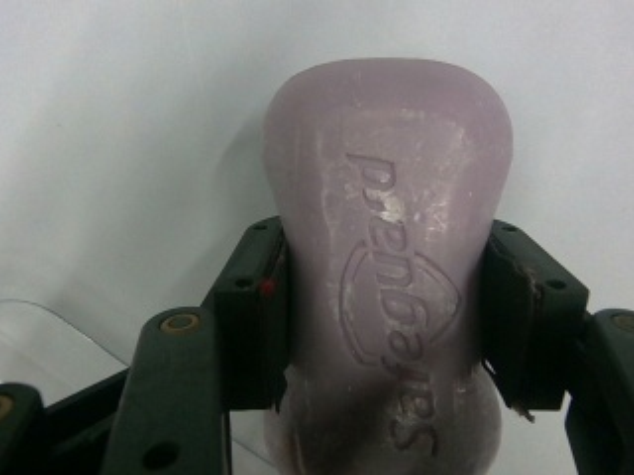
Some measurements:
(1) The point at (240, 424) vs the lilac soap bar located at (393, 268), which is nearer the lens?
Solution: lilac soap bar located at (393, 268)
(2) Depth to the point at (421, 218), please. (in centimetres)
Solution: 7.0
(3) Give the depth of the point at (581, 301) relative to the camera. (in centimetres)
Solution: 6.6
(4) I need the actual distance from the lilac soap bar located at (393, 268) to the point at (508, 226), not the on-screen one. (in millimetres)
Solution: 37
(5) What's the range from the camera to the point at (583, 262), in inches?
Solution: 4.6
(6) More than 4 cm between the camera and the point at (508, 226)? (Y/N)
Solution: Y
